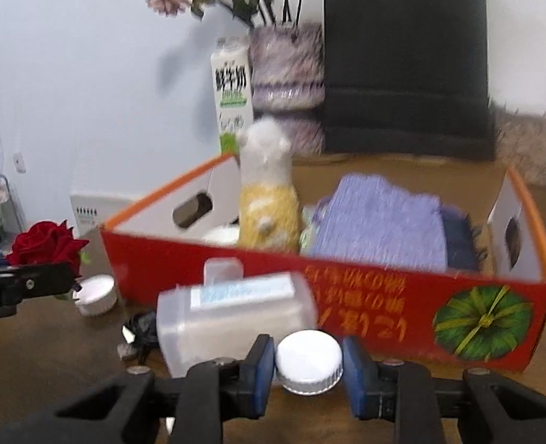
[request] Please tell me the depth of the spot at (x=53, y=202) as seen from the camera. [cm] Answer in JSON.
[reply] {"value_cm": 136.4}
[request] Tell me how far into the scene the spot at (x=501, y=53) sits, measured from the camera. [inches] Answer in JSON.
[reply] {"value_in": 21.0}
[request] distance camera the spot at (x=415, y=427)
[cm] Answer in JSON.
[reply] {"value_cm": 6.1}
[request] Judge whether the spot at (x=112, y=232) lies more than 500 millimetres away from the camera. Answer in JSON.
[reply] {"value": false}
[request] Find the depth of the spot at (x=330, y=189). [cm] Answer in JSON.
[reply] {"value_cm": 45.8}
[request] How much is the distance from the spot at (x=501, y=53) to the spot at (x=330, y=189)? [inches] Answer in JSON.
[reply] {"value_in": 15.8}
